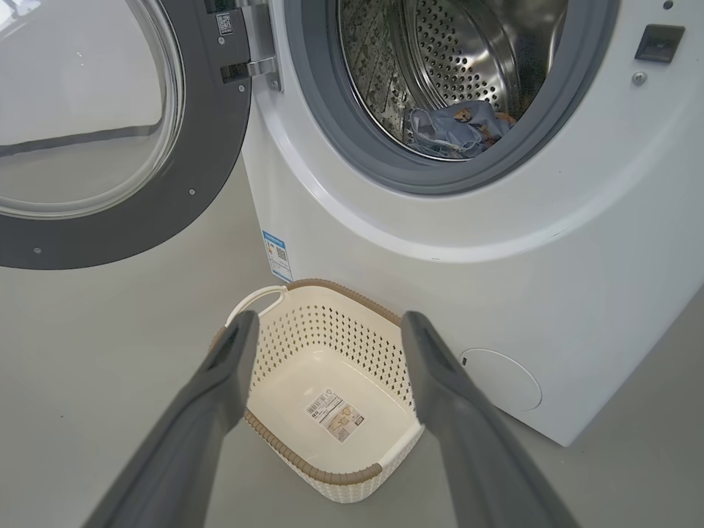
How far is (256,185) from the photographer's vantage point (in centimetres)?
59.3

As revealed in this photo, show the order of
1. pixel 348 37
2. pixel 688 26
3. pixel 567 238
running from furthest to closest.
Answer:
pixel 348 37
pixel 567 238
pixel 688 26

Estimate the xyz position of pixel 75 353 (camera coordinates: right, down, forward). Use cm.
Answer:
(-50.6, 16.4, 60.9)

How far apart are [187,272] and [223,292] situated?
119 millimetres

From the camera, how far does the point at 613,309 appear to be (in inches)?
12.39

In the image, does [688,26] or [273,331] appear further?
[273,331]

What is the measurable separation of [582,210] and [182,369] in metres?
0.580

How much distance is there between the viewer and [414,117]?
18.91 inches

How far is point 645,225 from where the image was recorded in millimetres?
268

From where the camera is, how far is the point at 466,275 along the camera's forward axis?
1.325 feet

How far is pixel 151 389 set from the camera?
1.802 feet

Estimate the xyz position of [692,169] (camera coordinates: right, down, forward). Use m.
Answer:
(0.211, -0.059, 0.236)

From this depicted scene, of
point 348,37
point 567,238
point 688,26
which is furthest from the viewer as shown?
point 348,37

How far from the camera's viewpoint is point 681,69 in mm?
225

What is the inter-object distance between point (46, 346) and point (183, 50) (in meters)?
0.611

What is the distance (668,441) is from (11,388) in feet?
3.207

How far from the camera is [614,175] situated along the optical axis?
0.278 metres

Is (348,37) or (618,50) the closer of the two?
(618,50)

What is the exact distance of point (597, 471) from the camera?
1.438 ft

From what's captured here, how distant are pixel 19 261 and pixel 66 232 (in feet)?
0.213

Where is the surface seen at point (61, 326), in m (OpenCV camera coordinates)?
(-0.577, 0.125, 0.655)

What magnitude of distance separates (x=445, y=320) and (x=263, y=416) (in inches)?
11.32

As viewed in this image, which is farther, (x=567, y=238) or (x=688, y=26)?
(x=567, y=238)
